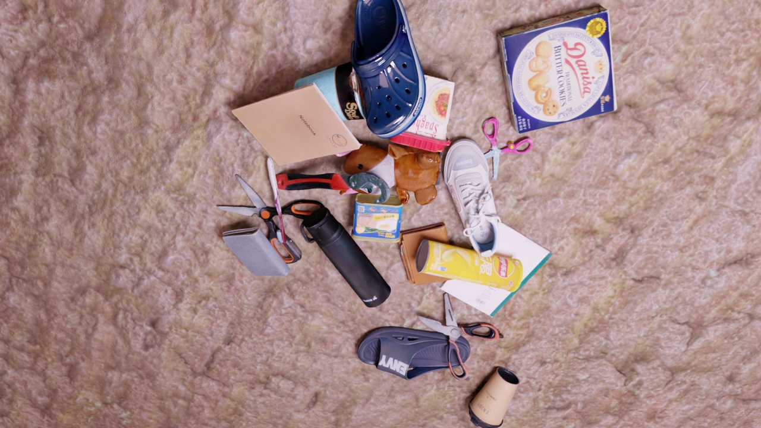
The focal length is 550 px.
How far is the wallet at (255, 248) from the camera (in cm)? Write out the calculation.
Edges: (222, 233), (289, 272)
Physical span parallel to the image plane ≈ 16.3 cm
Span in pixels = sqrt((289 - 222)^2 + (272 - 233)^2) = 78 px
Depth = focal length * physical span / span in pixels = 550 * 16.3 / 78 = 114.9 cm
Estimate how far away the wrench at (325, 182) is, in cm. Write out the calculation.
Edges: (275, 175), (389, 192)
Physical span parallel to the image plane ≈ 21.7 cm
Span in pixels = sqrt((389 - 275)^2 + (192 - 175)^2) = 115 px
Depth = focal length * physical span / span in pixels = 550 * 21.7 / 115 = 103.8 cm
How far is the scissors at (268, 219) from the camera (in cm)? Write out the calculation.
Edges: (236, 174), (298, 260)
Physical span parallel to the image plane ≈ 22.2 cm
Span in pixels = sqrt((298 - 236)^2 + (260 - 174)^2) = 106 px
Depth = focal length * physical span / span in pixels = 550 * 22.2 / 106 = 115.2 cm
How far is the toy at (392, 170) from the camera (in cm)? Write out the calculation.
Edges: (343, 162), (437, 181)
Physical span parallel to the image plane ≈ 18.0 cm
Span in pixels = sqrt((437 - 343)^2 + (181 - 162)^2) = 96 px
Depth = focal length * physical span / span in pixels = 550 * 18.0 / 96 = 103.1 cm
